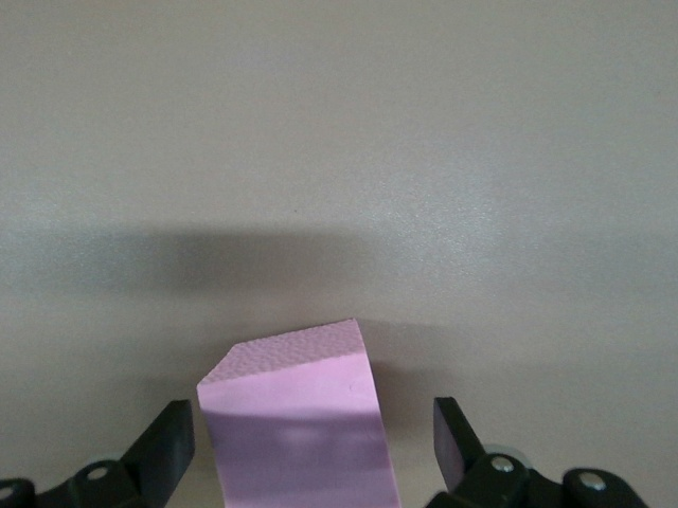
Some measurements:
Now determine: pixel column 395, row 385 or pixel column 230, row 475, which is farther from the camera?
That's pixel column 395, row 385.
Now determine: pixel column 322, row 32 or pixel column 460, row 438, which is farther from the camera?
That's pixel column 322, row 32.
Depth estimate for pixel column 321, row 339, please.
Its depth is about 169 millimetres.
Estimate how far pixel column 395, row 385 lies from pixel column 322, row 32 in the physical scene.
The distance is about 173 millimetres.
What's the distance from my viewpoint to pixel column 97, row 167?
Looks like 194 millimetres.
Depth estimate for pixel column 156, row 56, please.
Around 192 millimetres.
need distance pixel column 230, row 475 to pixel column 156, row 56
Best guess: 184 millimetres.
